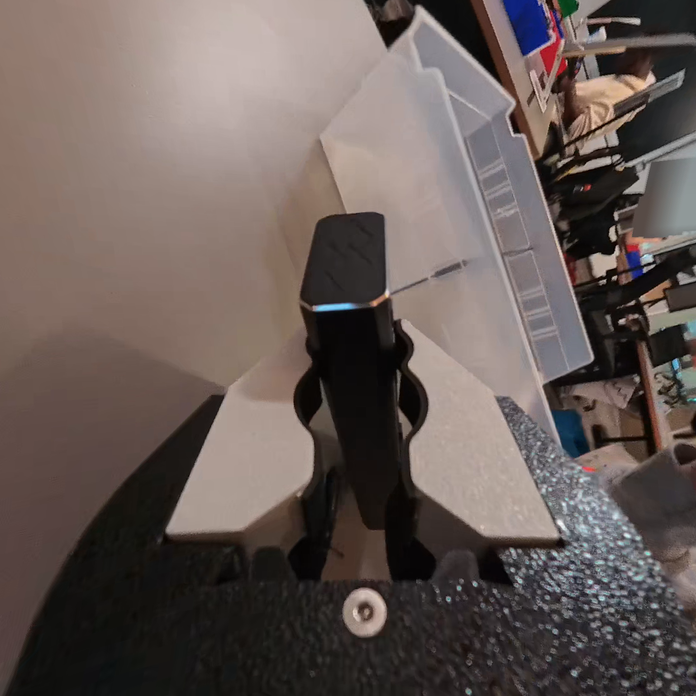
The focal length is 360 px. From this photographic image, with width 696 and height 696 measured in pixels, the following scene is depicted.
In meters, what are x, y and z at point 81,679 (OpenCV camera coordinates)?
(-0.033, 0.042, 0.046)

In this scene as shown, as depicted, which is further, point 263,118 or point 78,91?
point 263,118

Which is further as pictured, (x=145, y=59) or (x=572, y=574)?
(x=145, y=59)

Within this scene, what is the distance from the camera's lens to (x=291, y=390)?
0.315 feet

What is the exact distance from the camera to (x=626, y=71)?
2393mm

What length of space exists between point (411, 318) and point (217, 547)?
0.771 ft

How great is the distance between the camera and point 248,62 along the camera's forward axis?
0.254 metres

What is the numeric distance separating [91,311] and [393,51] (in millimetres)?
225

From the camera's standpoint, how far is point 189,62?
217 millimetres

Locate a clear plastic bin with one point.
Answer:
[466, 230]

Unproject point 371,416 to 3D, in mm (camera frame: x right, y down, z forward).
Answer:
(9, 25, 129)

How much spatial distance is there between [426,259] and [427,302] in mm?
30

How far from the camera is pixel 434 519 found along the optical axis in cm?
6.7

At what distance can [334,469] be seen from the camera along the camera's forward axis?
0.721 feet

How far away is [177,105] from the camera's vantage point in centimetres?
20.4

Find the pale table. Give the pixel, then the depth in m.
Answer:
[114, 160], 0.172 m

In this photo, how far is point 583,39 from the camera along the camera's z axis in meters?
3.808

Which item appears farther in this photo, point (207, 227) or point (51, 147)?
point (207, 227)

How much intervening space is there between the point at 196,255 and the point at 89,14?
0.118 m
